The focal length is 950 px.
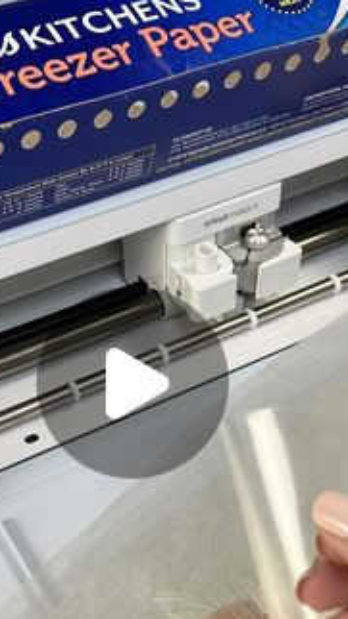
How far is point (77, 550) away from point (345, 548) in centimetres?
21

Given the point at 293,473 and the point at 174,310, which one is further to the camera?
the point at 174,310

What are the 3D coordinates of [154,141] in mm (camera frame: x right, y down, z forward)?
(-13, -112, 642)

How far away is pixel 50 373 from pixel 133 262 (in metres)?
0.11

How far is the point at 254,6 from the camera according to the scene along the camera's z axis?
0.67 m

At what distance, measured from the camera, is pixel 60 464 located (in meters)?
0.66

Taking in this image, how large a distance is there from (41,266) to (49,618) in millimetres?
264

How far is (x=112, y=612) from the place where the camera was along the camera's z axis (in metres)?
0.54

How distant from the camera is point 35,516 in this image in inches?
24.8

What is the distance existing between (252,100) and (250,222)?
3.6 inches

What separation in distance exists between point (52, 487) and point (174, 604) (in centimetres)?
14

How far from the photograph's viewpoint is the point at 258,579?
0.54 m

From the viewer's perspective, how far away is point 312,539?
1.71 feet

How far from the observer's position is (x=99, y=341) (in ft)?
2.32

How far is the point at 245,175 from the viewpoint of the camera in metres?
0.69

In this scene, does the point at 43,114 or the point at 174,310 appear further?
the point at 174,310

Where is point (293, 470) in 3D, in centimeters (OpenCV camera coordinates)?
(7, 10, 56)

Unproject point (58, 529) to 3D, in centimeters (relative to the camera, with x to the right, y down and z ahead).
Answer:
(-8, 15, 62)

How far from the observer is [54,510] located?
0.63m

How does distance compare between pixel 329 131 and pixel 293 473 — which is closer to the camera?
pixel 293 473

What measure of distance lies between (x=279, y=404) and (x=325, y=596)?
0.15 m
